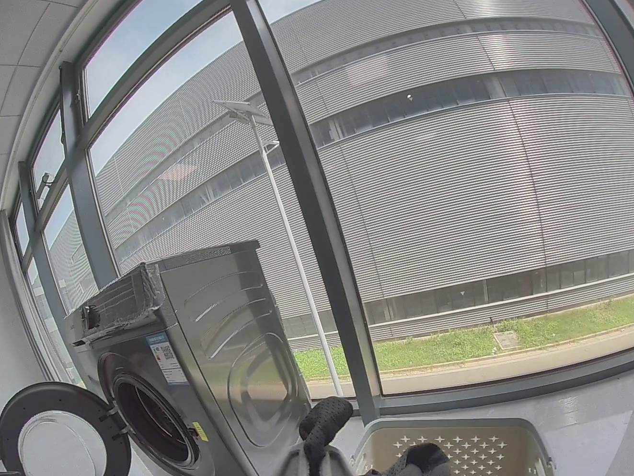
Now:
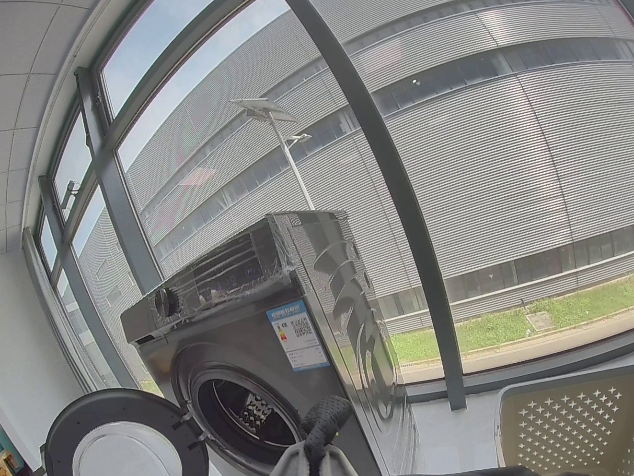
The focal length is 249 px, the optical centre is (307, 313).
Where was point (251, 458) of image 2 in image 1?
[163, 452]
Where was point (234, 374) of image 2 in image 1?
[137, 381]
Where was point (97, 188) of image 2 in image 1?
[68, 185]
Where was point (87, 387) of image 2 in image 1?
[47, 373]
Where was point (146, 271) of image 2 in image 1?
[104, 270]
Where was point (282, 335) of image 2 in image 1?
[157, 356]
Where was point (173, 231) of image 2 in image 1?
[130, 235]
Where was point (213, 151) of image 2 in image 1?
[168, 164]
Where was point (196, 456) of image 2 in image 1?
[118, 446]
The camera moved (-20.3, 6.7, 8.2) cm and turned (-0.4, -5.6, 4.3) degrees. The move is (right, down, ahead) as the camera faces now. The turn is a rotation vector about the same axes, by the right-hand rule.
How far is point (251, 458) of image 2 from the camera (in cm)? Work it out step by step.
Match in image 1: (163, 452)
Lens distortion: too large to triangulate
Depth: about 62.7 cm
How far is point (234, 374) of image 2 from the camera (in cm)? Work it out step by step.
Match in image 1: (137, 381)
Lens distortion: too large to triangulate
Depth: about 49.1 cm
